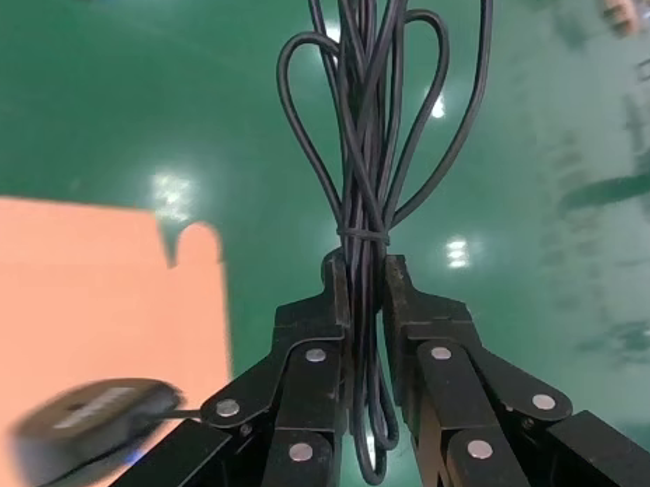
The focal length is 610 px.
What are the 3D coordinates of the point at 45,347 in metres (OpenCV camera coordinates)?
(-0.192, 0.072, 0.416)

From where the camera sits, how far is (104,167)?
551 mm

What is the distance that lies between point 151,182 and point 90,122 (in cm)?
7.6

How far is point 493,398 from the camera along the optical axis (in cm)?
10.1

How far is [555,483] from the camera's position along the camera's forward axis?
0.092m

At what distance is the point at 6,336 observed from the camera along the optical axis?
1.319 ft

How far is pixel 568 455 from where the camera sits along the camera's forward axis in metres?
0.088

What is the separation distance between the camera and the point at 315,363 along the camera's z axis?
0.111m

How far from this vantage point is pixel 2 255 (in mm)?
412

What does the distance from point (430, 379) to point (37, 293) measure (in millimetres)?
384

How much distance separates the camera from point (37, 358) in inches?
16.18

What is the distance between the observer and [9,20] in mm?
516

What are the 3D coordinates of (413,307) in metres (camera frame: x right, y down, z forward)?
(0.019, 0.014, 0.129)

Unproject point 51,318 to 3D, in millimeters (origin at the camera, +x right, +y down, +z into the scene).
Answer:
(-191, 53, 423)
